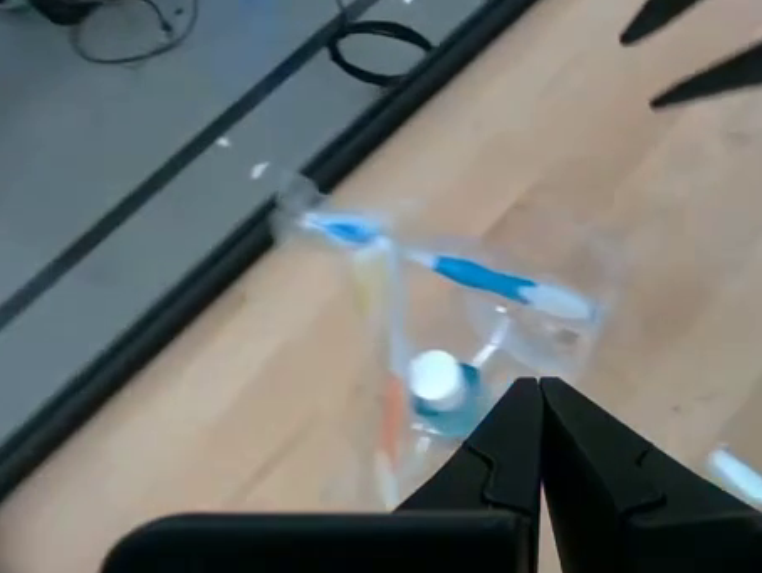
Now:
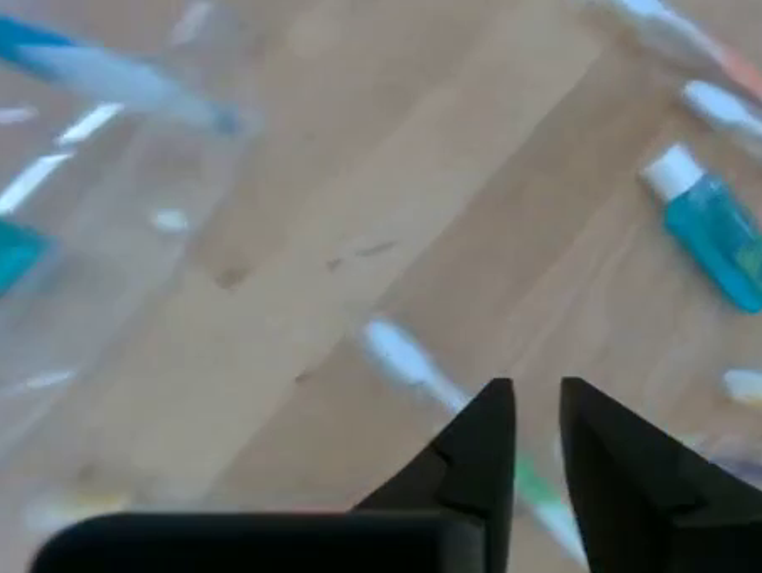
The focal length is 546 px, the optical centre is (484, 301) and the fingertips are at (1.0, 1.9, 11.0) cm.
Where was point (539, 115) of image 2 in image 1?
out of view
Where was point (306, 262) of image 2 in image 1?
[658, 409]
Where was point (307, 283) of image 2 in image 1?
[662, 422]
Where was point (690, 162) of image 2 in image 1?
out of view
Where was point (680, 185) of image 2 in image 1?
out of view
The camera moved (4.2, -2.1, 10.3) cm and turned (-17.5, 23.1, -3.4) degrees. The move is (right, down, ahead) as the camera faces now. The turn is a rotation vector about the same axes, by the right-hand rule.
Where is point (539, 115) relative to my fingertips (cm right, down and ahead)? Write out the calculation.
In image 1: out of view, so can't triangulate
Depth ≈ 25.7 cm
Right of the camera = (x − centre x) × depth ÷ focal length = (539 − 484) × 25.7 ÷ 546 = 2.6 cm
Down from the camera = (y − centre y) × depth ÷ focal length = (115 − 301) × 25.7 ÷ 546 = -8.8 cm
From the fingertips = (right, down, depth) − fingertips = (2.6, -8.8, 25.7) − (1.0, 1.9, 11.0) = (1.6, -10.7, 14.7) cm
If I closed now, would that point be between the fingertips? no
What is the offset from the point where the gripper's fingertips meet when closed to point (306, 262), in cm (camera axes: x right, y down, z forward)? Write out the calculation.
In image 1: (658, 409)
Lens distortion: small
Without the rotation = (658, 409) rotated by (17.5, -23.1, 3.4) degrees = (428, 241)
Parallax in x = 428 − 306 = 122 px
Pixels from centre = 428 − 484 = -56 px
Depth = (focal length × move right − pixels from centre × move ahead) ÷ parallax = (546 × 4.2 − (-56) × 10.3) ÷ 122 = (2293.2 − (-576.8)) ÷ 122 = 2870 ÷ 122 = 23.5 cm
Right of the camera = (x − centre x) × depth ÷ focal length = (306 − 484) × 23.5 ÷ 546 = -7.7 cm
Down from the camera = (y − centre y) × depth ÷ focal length = (262 − 301) × 23.5 ÷ 546 = -1.7 cm
From the fingertips = (right, down, depth) − fingertips = (-7.7, -1.7, 23.5) − (1.0, 1.9, 11.0) = (-8.7, -3.6, 12.5) cm
If I closed now, would that point be between the fingertips? no
